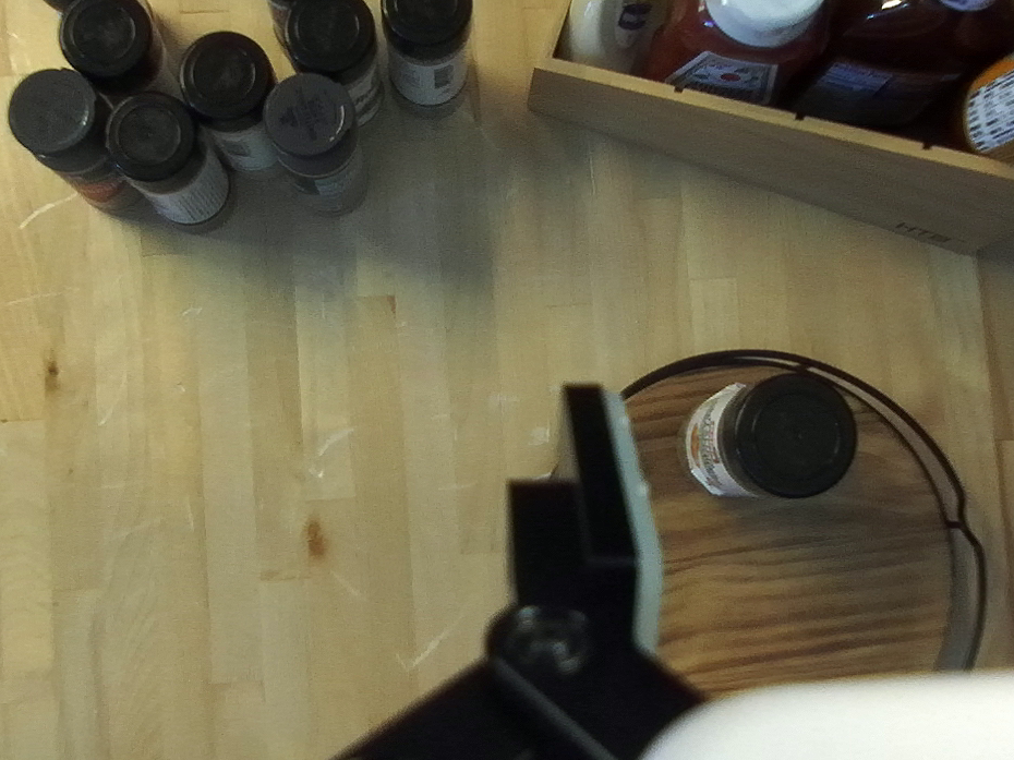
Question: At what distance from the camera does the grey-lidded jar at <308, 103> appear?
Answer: I'd estimate 54.2 cm.

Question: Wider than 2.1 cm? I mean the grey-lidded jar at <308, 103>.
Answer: yes

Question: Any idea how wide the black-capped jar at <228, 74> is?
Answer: It measures about 3.8 cm.

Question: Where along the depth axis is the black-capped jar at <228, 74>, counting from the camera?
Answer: About 54.6 cm.

